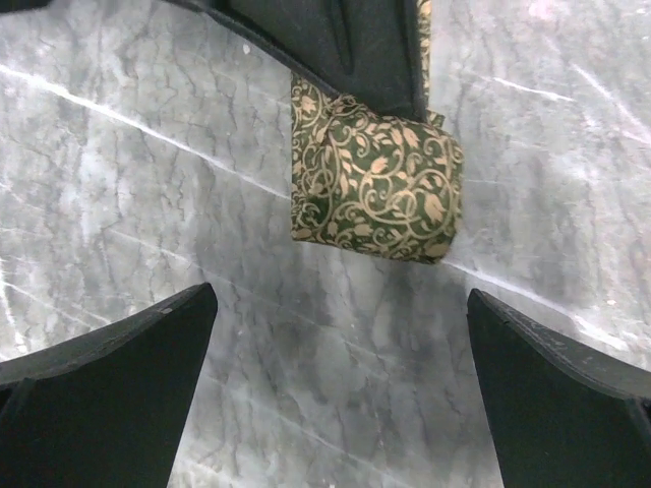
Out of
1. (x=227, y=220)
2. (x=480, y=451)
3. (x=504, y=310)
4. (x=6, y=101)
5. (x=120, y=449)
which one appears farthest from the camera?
(x=6, y=101)

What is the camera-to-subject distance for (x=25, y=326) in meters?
0.180

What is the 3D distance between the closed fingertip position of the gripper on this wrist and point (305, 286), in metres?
0.021

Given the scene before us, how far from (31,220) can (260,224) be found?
0.317 ft

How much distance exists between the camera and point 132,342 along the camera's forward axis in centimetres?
9.9

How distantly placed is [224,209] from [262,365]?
2.43 inches

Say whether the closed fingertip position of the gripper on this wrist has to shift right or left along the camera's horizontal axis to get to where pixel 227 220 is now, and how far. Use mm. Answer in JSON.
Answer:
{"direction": "left", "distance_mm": 43}

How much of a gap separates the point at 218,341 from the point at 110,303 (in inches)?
1.82

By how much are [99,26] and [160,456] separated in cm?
18.1

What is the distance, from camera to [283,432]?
0.159 meters

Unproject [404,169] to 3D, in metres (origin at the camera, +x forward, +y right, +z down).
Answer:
(0.124, 0.023, -0.021)

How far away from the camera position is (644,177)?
0.507 ft

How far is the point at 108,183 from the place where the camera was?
18.5cm

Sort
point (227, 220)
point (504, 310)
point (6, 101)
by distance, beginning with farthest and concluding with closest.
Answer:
point (6, 101) → point (227, 220) → point (504, 310)

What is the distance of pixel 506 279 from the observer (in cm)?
15.6

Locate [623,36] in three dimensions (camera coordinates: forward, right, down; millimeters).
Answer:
(165, 118, -83)

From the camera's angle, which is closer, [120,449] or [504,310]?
[120,449]

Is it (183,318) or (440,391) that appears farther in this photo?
(440,391)

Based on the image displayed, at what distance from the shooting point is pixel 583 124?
161 mm

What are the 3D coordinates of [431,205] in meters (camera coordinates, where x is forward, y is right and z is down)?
(0.124, 0.030, -0.011)

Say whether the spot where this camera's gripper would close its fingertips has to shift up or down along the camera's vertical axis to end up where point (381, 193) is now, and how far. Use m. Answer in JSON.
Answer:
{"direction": "up", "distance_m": 0.033}

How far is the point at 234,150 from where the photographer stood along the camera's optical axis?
0.180m

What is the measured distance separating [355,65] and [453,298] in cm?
8.7

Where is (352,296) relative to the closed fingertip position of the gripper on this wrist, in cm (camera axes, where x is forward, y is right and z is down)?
(1.4, 0.5, 0.1)

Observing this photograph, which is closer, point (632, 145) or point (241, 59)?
point (632, 145)

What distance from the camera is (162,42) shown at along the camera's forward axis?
0.193 metres

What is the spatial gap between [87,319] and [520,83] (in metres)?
0.193
